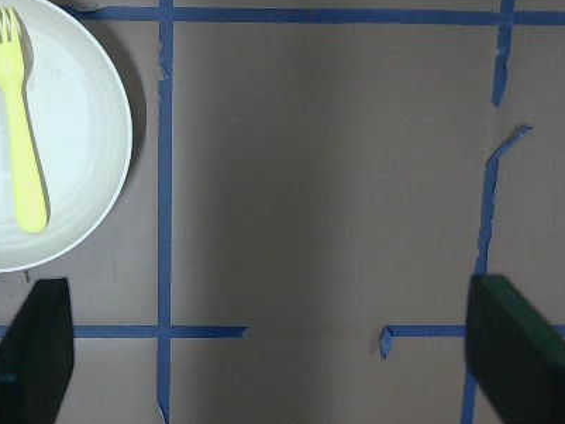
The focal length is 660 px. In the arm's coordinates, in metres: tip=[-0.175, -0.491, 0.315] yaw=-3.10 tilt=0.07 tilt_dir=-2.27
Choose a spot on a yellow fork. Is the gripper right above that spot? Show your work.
Yellow fork: pixel (3, 30)
Spot straight below the gripper: (224, 120)
Gap right in the image ≈ -0.147 m
Gap up in the image ≈ 0.066 m
Image right, in the arm's axes = (cos(yaw), sin(yaw)) = (cos(-3.10), sin(-3.10)) = (-0.999, -0.042)
Image up, in the arm's axes = (-sin(yaw), cos(yaw)) = (0.042, -0.999)
Move = gap right × image right + gap up × image up = -0.147 × (-0.999, -0.042) + 0.066 × (0.042, -0.999) = (0.150, -0.060) m
New position = tip + move = (-0.175, -0.491) + (0.150, -0.060) = (-0.025, -0.551) m
Distance to move = √(0.150² + (-0.060)²) = 0.162 m
Lined up (within 0.02 m)? 0.162 ≥ 0.02, so no
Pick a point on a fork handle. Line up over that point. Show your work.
Fork handle: pixel (31, 213)
Spot straight below the gripper: (224, 120)
Gap right in the image ≈ -0.138 m
Gap up in the image ≈ -0.062 m
Image right, in the arm's axes = (cos(yaw), sin(yaw)) = (cos(-3.10), sin(-3.10)) = (-0.999, -0.042)
Image up, in the arm's axes = (-sin(yaw), cos(yaw)) = (0.042, -0.999)
Move = gap right × image right + gap up × image up = -0.138 × (-0.999, -0.042) + (-0.062) × (0.042, -0.999) = (0.135, 0.068) m
New position = tip + move = (-0.175, -0.491) + (0.135, 0.068) = (-0.040, -0.423) m
Distance to move = √(0.135² + 0.068²) = 0.151 m
Lined up before the move (within 0.02 m)? 0.151 ≥ 0.02, so no
